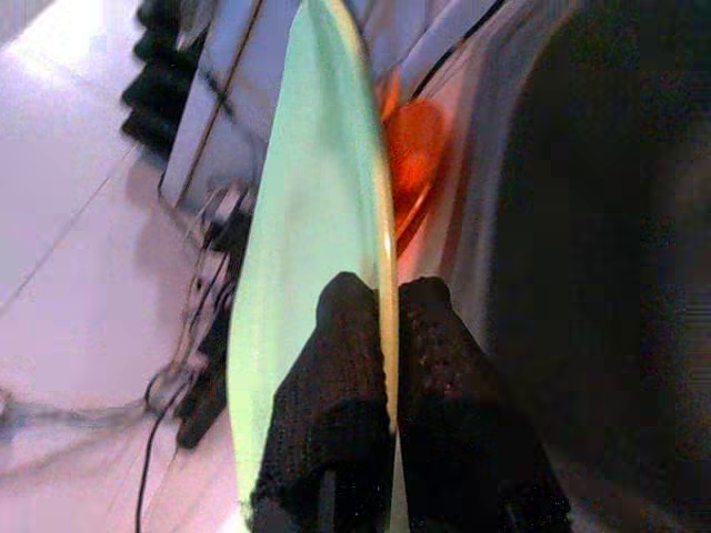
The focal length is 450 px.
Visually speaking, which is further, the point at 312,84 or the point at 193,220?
the point at 193,220

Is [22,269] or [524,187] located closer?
[524,187]

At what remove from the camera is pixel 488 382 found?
0.063m

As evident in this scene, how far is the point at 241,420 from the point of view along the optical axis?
0.767ft

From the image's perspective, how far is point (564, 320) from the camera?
24.5 centimetres

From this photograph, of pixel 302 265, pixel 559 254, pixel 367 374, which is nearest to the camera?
pixel 367 374

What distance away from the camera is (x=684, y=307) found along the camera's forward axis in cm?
29.0

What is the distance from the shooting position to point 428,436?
63 mm

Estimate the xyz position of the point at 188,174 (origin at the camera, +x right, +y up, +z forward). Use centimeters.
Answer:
(-29.4, 15.5, 78.4)

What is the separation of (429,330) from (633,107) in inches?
13.23

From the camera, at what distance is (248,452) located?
223 millimetres

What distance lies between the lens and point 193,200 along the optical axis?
0.857 metres

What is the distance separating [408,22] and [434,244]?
28.7cm

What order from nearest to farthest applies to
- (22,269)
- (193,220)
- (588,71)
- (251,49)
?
(588,71) < (251,49) < (22,269) < (193,220)

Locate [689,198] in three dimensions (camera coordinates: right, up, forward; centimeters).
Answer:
(25.0, 4.7, 32.4)

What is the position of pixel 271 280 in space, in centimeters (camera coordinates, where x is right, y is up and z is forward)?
(-4.1, -0.9, 22.0)

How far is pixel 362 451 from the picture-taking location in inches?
2.25

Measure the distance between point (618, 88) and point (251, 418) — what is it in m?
0.329

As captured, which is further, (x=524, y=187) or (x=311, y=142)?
(x=524, y=187)

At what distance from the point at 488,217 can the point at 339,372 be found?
0.734ft

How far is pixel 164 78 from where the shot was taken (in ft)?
2.216

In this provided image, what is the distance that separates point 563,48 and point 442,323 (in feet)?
1.038

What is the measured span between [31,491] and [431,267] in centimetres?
66.6
